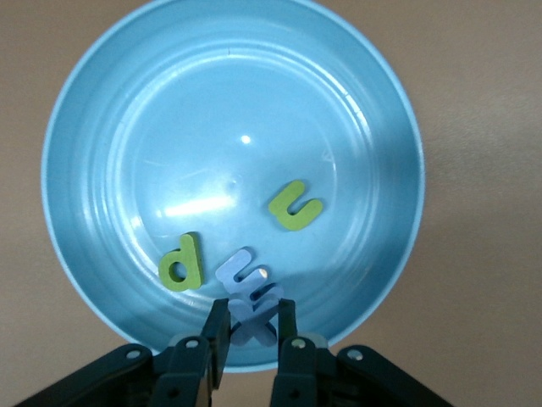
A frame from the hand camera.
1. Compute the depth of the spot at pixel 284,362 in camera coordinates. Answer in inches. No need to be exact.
4 inches.
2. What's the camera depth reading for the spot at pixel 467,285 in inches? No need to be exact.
8 inches.
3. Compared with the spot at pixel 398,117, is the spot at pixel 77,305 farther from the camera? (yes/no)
Yes.
